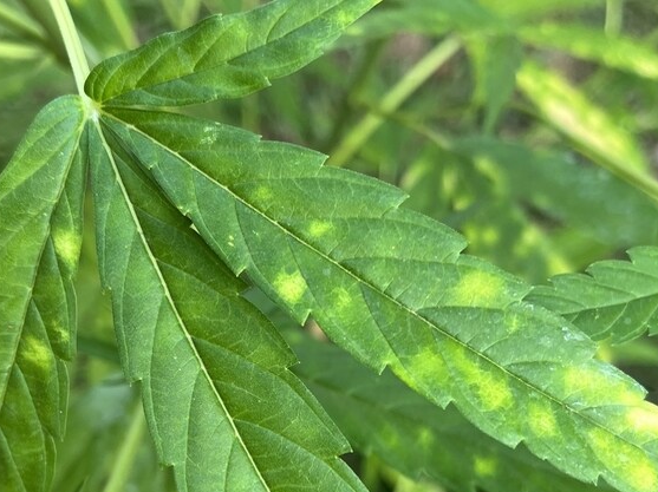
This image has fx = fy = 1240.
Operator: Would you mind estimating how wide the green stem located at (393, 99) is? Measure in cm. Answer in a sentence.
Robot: The real-world width of the green stem located at (393, 99) is close to 0.4 centimeters.
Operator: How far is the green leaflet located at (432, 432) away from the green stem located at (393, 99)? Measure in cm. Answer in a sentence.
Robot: From the green leaflet located at (432, 432) to the green stem located at (393, 99) it is 13.4 centimeters.
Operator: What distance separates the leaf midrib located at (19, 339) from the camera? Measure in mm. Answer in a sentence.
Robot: The range from the camera to the leaf midrib located at (19, 339) is 168 millimeters.
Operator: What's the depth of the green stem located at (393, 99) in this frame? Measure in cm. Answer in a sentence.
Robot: The camera sees the green stem located at (393, 99) at a depth of 32.1 centimeters.
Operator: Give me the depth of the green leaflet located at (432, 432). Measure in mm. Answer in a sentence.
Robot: From where the picture was taken, the green leaflet located at (432, 432) is about 209 millimeters away.
